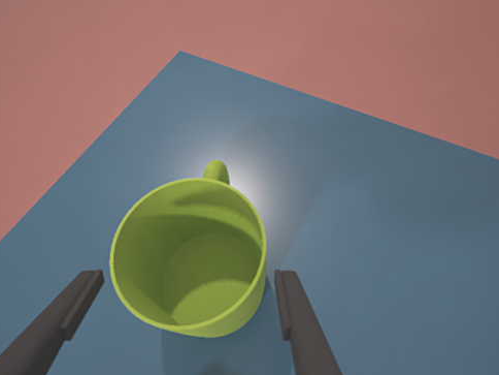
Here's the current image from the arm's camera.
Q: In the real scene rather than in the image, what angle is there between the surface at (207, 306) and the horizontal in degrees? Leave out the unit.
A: 0
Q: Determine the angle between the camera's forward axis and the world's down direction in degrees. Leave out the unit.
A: 31
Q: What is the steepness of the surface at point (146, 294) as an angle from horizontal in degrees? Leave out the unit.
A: 87
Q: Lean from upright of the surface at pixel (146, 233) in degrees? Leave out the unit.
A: 3
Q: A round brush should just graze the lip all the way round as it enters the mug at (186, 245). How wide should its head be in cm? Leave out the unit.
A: 7
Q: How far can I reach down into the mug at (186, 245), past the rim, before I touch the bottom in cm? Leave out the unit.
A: 7
